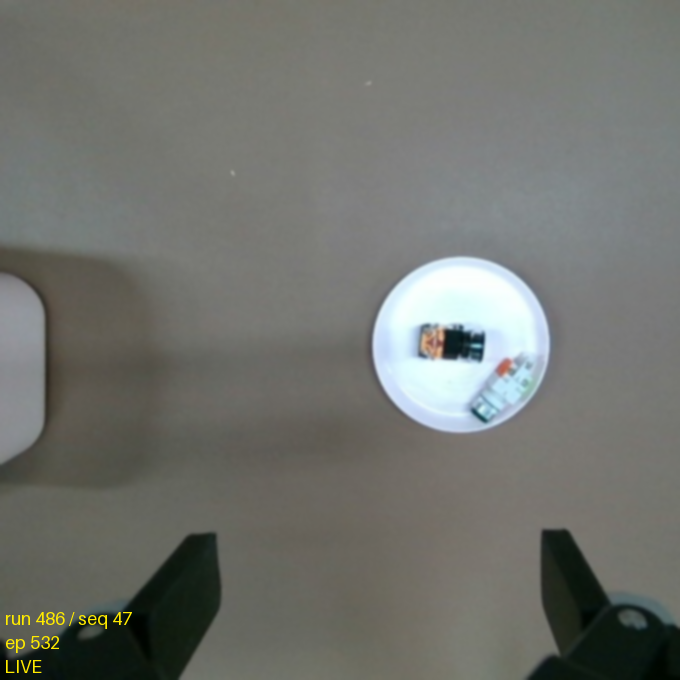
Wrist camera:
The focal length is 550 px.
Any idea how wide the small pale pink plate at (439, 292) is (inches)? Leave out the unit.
7.3
